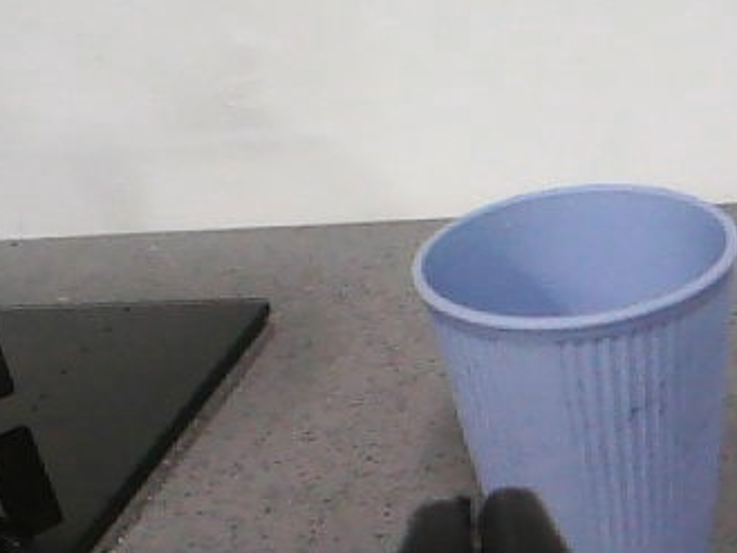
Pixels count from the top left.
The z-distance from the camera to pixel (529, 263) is 309 millimeters.
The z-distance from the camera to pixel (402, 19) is 559 millimeters.
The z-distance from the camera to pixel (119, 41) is 597 millimeters.
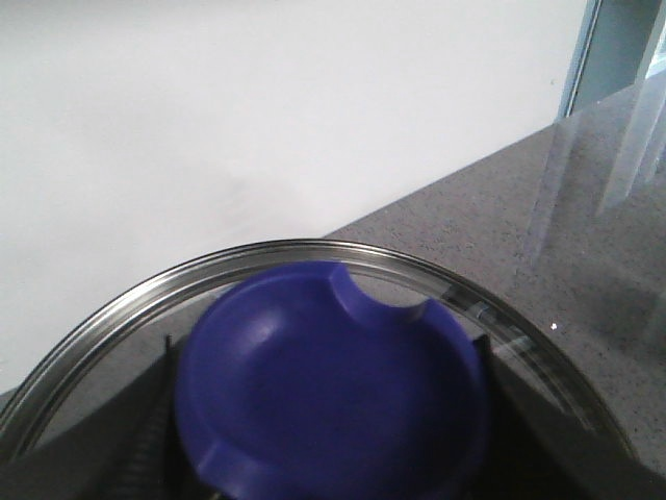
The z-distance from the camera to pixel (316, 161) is 464 millimeters.
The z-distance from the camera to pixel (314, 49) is 410 millimeters.
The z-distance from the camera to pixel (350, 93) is 455 millimeters.
